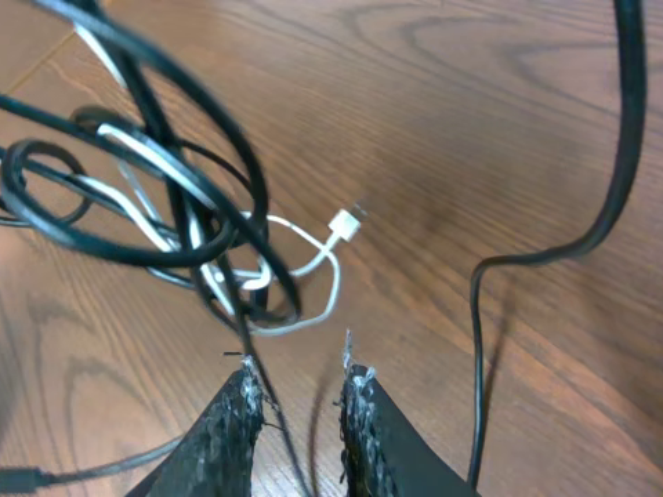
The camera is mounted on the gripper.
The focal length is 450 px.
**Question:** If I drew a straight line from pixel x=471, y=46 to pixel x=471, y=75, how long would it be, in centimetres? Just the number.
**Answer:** 3.8

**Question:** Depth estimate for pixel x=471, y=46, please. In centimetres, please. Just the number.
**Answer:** 42.7

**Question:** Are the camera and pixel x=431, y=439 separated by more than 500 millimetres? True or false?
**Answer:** False.

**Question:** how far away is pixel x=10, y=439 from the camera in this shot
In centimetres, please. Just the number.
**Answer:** 36.3

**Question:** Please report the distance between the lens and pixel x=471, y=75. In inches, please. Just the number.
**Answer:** 16.2

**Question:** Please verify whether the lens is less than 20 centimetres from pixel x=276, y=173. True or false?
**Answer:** False.

